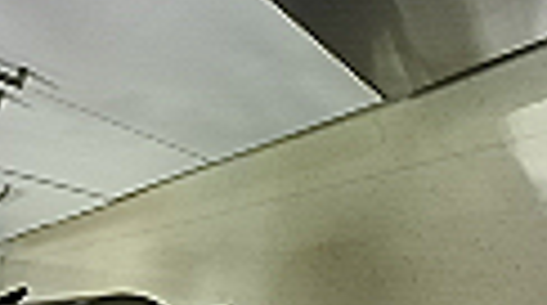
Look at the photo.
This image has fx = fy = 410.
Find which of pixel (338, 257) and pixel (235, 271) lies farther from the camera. Pixel (235, 271).
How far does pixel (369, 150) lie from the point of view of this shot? 84.1 cm.
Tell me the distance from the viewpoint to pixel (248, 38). 61.8 cm.
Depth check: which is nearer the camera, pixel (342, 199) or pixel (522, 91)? Pixel (522, 91).
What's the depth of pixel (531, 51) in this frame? 68.5 cm.
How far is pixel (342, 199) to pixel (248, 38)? 40.2 cm.
